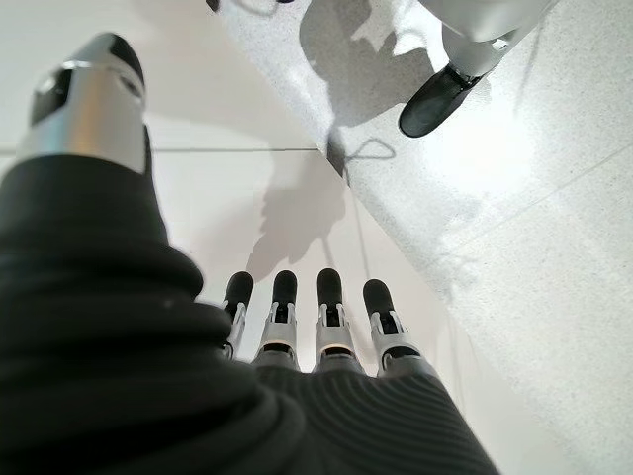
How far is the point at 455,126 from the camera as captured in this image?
0.550 meters

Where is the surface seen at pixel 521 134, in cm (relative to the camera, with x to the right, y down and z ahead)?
(37.1, -14.0, 52.8)

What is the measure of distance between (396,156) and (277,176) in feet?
1.141

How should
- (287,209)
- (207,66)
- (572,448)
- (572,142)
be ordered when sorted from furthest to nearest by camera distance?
1. (572,448)
2. (572,142)
3. (207,66)
4. (287,209)

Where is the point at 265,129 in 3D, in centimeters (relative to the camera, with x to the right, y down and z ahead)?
(-3.6, -10.9, 37.7)

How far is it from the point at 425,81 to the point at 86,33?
20.01 inches

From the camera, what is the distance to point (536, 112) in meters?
0.516

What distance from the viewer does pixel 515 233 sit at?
56.1 centimetres

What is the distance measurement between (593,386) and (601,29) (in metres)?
0.599

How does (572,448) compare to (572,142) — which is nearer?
(572,142)

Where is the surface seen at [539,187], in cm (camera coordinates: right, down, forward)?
(40.7, -5.3, 53.7)

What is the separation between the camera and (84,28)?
8.33 inches

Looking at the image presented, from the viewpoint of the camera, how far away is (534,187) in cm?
53.9

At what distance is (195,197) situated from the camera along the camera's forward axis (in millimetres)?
192

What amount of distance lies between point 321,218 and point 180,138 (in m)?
0.172

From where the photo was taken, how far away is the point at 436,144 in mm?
563

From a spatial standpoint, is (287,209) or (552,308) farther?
(552,308)

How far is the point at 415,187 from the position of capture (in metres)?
0.587

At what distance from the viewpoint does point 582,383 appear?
1.919 ft

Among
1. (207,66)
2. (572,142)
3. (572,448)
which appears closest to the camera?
(207,66)

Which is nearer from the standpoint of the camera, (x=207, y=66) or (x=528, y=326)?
(x=207, y=66)

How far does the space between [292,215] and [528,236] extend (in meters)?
0.490

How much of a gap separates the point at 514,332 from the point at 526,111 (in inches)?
15.57
